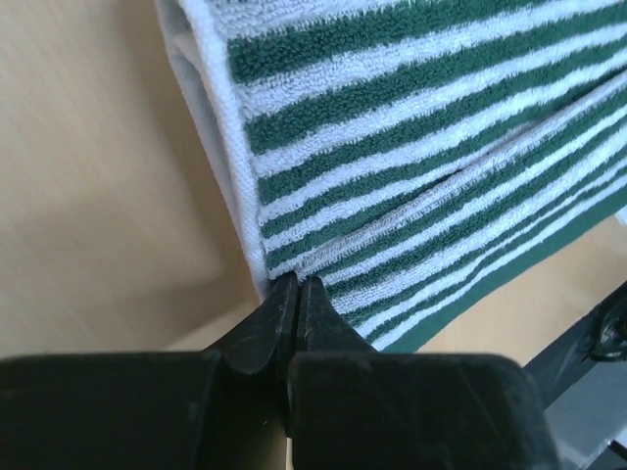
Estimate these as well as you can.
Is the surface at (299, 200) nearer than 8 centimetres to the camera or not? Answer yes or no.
no

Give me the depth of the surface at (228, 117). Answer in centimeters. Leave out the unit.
10.2

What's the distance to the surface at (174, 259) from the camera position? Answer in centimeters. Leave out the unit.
11.6

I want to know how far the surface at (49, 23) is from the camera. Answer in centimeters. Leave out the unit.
8.2

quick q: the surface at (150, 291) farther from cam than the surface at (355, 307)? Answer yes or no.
no

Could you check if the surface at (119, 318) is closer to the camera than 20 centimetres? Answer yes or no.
yes

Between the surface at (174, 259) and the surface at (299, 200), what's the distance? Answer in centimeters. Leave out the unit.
4.4

